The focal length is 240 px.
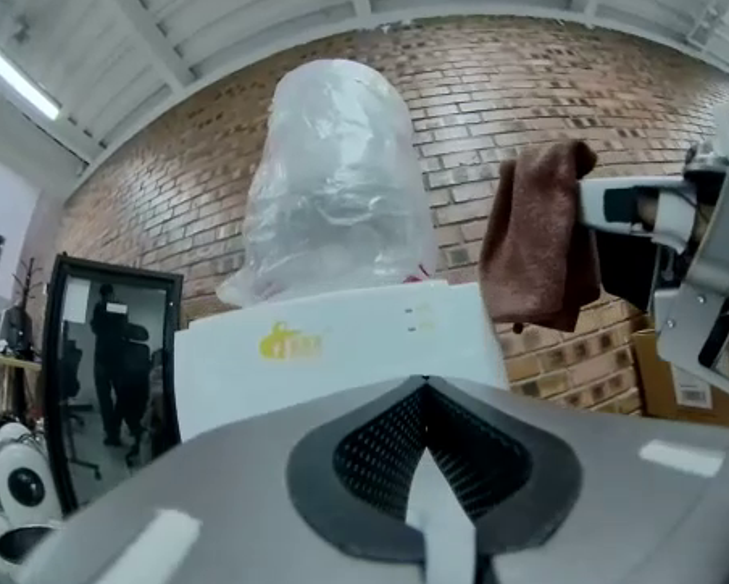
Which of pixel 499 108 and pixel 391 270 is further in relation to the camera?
pixel 499 108

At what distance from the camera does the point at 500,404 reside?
0.251ft

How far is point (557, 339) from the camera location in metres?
0.467

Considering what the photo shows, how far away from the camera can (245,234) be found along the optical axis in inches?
12.24

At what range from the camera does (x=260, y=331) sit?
0.194m

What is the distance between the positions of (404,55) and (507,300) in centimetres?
125.0

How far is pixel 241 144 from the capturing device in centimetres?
89.9

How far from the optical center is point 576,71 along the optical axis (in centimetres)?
54.6

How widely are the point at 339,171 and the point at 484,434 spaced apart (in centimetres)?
27.0

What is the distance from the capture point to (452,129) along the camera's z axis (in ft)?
2.124

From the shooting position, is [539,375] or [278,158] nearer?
[278,158]

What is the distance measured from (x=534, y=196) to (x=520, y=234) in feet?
0.088

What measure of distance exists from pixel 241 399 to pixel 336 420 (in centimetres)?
15.0

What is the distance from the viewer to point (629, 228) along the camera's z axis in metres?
0.080

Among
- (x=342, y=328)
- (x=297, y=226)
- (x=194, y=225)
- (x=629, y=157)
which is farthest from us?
(x=194, y=225)

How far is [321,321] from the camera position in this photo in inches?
7.16

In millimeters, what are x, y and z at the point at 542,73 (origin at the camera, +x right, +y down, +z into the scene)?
(706, -916, 592)

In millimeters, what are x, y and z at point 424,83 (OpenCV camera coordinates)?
(199, -812, 723)

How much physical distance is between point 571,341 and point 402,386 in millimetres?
598

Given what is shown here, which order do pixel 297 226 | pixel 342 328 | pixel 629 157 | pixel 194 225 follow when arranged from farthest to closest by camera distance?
1. pixel 194 225
2. pixel 629 157
3. pixel 297 226
4. pixel 342 328

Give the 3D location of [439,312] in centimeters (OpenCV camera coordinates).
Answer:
(5.0, 1.5, 16.1)

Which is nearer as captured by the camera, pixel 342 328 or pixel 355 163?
pixel 342 328

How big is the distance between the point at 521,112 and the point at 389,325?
92.9cm
